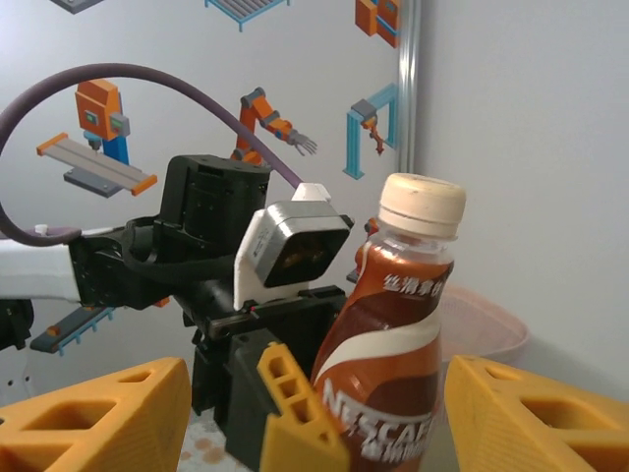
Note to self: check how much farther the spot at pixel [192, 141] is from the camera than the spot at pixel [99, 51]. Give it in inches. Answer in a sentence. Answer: Relative to the spot at pixel [99, 51], the spot at pixel [192, 141] is further back by 3.9 in.
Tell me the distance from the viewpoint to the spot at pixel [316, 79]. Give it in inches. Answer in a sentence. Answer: The distance from the camera to the spot at pixel [316, 79] is 32.9 in.
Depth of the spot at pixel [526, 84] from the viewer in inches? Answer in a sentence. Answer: The spot at pixel [526, 84] sits 28.6 in from the camera.
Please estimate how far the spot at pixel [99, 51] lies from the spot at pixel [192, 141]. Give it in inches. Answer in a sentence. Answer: As the crow flies, the spot at pixel [99, 51] to the spot at pixel [192, 141] is 8.0 in.
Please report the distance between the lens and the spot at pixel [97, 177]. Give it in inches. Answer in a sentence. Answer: Relative to the camera, the spot at pixel [97, 177] sits at a depth of 26.8 in.
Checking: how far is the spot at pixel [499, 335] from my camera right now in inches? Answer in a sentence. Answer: The estimated depth of the spot at pixel [499, 335] from the camera is 22.8 in.
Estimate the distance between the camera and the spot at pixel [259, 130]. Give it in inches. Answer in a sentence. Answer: The scene depth at the spot at pixel [259, 130] is 31.6 in.
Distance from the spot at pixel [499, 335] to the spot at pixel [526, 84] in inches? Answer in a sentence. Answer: The Euclidean distance from the spot at pixel [526, 84] to the spot at pixel [499, 335] measures 18.8 in.
